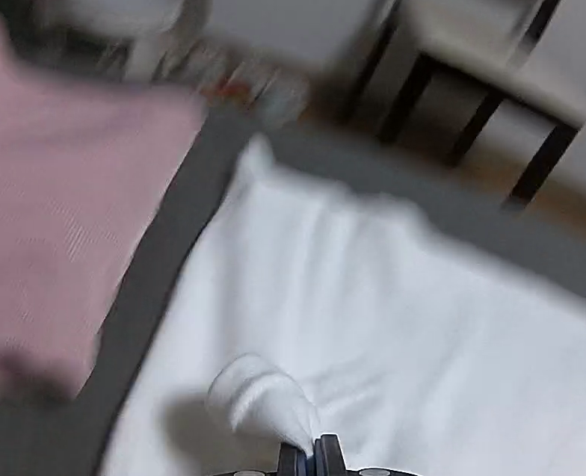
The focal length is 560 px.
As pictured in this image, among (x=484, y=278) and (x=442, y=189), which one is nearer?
(x=484, y=278)

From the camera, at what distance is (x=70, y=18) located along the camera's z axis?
3.255ft

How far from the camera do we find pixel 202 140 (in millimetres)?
302

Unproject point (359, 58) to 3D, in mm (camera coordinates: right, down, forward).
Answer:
(175, -487, 1446)

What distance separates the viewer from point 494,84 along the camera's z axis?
0.976m

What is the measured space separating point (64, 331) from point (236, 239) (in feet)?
0.328

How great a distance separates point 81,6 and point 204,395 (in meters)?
1.013

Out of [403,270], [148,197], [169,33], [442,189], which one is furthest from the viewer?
[169,33]

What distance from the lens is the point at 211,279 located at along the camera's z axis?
228 millimetres

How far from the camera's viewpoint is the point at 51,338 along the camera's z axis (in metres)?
0.161

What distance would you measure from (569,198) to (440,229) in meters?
1.535

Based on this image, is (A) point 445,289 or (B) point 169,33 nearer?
(A) point 445,289

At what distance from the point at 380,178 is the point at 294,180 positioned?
0.065 meters

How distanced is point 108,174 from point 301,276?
9.5cm

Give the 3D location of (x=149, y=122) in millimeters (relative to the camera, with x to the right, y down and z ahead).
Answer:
(-64, -53, 244)

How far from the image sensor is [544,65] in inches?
46.53

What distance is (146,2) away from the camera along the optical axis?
103.4 centimetres

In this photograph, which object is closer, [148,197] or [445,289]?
[148,197]

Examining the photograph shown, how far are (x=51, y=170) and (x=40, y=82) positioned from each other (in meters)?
0.067

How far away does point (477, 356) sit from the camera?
0.822 ft

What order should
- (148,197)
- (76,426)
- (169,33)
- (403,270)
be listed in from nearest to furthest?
1. (76,426)
2. (148,197)
3. (403,270)
4. (169,33)

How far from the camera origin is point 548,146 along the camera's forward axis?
1061 millimetres

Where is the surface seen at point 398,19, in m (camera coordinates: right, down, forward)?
(0.234, -0.503, 1.190)
